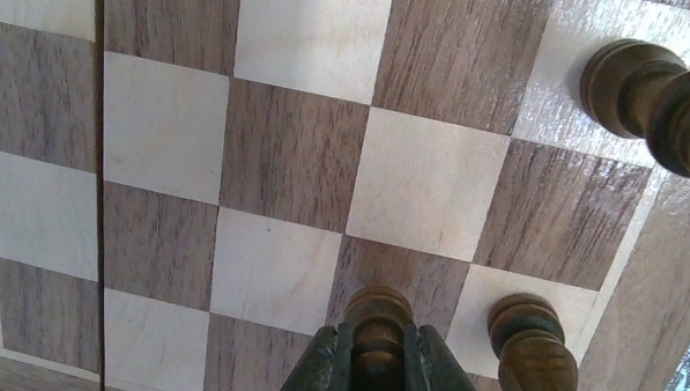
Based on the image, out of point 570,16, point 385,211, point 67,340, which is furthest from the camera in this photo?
point 67,340

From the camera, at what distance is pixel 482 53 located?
3.77 inches

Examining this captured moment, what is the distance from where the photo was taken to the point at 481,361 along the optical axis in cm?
12.5

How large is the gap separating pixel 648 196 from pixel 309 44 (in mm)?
78

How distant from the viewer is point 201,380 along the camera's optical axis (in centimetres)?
14.1

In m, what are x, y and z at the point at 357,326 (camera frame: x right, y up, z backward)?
(0.003, -0.026, -0.100)

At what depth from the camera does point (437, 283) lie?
118 millimetres

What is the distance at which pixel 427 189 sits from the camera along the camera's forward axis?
0.109 m

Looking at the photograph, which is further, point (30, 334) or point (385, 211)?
point (30, 334)

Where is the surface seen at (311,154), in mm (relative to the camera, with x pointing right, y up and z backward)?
(-7, 9, -109)

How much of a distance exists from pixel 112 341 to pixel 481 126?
11.3 cm

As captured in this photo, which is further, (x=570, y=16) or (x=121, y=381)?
(x=121, y=381)

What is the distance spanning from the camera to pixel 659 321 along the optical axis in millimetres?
113

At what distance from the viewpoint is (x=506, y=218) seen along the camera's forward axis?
10.9 centimetres

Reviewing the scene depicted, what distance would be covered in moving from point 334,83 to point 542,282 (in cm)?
6.5

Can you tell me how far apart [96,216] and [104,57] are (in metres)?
0.040

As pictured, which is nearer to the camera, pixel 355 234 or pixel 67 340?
pixel 355 234

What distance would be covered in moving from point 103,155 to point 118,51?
0.082ft

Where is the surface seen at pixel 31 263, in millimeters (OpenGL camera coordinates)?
(-81, -17, -134)

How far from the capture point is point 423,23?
0.312ft

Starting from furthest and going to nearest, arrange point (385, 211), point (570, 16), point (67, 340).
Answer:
point (67, 340) > point (385, 211) > point (570, 16)

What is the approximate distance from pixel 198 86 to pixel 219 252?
1.59 inches

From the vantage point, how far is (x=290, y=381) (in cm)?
7.2
